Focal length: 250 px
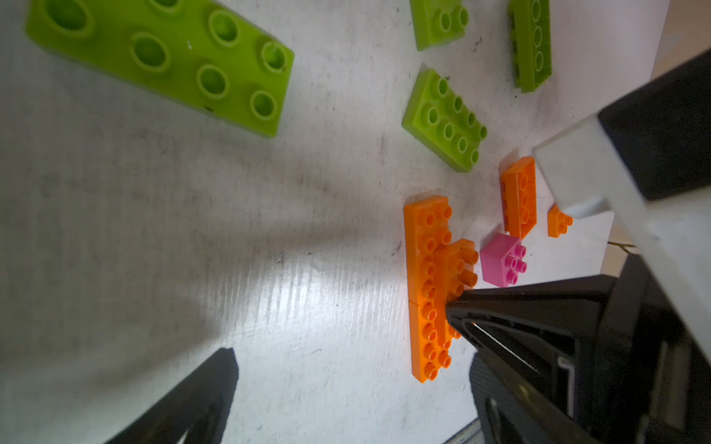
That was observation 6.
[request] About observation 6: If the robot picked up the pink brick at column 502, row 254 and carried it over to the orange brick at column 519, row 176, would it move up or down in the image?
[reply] up
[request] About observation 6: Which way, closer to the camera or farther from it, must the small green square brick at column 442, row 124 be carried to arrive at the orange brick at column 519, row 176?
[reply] farther
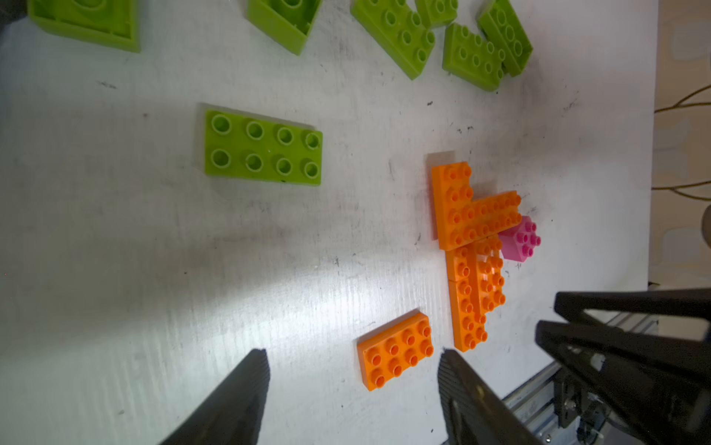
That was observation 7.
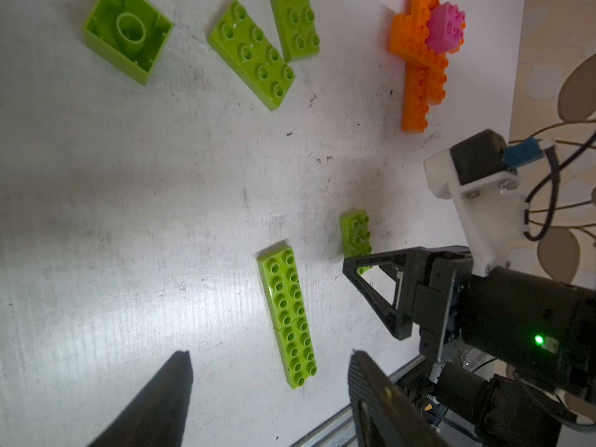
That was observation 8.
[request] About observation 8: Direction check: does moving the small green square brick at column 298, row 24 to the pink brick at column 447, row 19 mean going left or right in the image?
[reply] right
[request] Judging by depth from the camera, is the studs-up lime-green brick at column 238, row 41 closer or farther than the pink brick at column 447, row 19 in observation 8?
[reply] closer
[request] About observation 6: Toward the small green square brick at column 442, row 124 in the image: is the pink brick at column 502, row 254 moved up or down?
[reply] up
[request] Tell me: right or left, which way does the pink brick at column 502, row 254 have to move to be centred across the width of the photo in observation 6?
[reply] left
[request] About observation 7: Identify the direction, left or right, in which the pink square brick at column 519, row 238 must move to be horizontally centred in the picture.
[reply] left
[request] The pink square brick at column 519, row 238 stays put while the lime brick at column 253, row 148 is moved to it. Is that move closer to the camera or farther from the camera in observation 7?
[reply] farther
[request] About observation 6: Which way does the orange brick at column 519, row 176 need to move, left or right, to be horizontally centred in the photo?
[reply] left
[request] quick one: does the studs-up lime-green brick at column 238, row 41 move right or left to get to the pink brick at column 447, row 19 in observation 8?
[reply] right
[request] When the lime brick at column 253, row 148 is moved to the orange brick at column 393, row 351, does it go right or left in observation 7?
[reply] right
